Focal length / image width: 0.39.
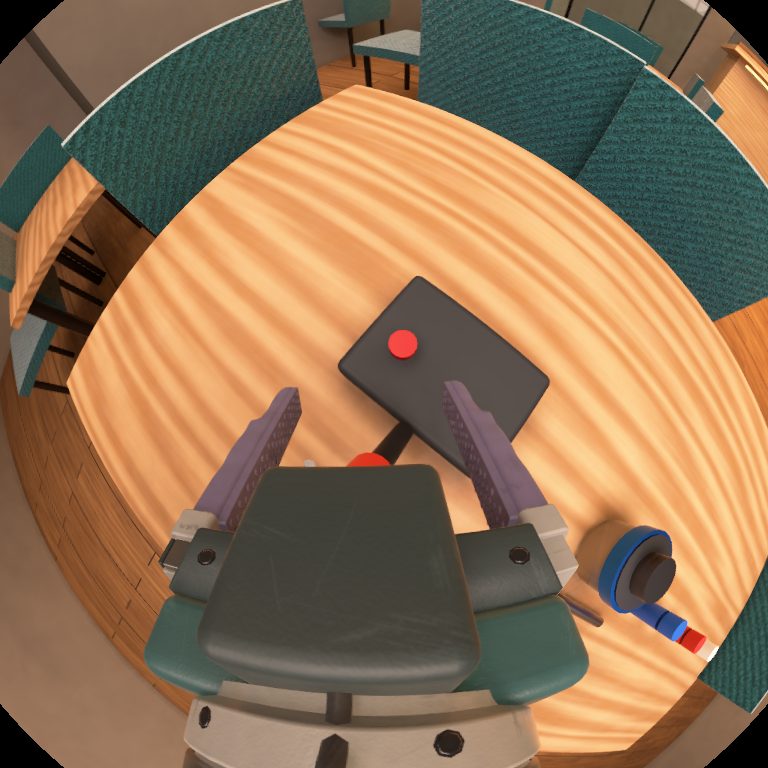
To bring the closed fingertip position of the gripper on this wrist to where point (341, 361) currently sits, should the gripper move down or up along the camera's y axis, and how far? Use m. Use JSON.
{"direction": "up", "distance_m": 0.029}

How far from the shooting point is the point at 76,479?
105.8 centimetres

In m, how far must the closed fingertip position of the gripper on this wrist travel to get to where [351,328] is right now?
0.176

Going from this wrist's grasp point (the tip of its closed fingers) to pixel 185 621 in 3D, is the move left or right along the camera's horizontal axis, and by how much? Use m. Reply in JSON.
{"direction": "left", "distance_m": 0.030}

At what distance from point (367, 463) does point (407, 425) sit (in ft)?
0.327

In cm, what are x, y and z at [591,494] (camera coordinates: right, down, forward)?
(25.0, 13.3, 28.6)

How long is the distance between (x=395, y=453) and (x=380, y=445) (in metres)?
0.012

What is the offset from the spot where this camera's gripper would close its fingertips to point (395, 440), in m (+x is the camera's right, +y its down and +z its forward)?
(0.016, 0.035, 0.055)

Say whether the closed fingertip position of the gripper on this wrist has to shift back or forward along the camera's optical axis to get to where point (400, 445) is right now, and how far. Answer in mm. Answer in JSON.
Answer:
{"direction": "forward", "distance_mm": 55}

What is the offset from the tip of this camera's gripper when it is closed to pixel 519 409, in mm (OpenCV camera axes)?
(137, 17, 99)

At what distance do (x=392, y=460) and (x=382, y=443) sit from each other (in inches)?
0.77

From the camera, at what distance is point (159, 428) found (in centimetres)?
31.7

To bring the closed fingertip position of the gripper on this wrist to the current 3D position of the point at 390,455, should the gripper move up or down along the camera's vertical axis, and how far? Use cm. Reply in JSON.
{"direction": "down", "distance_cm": 4.1}

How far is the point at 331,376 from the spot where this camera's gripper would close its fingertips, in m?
0.160

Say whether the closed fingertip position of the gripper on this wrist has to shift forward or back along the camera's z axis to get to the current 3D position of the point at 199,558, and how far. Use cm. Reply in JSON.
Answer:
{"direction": "back", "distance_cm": 11.9}

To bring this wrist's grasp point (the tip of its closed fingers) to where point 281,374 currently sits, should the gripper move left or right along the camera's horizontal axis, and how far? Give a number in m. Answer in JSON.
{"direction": "left", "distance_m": 0.107}

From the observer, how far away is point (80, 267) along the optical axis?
1.051 meters

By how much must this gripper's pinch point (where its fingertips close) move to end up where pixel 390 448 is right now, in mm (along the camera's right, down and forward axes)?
(12, 38, 40)

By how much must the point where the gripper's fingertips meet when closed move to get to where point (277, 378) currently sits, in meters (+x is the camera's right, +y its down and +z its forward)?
(-0.111, -0.014, 0.153)

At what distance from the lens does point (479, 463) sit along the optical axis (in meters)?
0.103
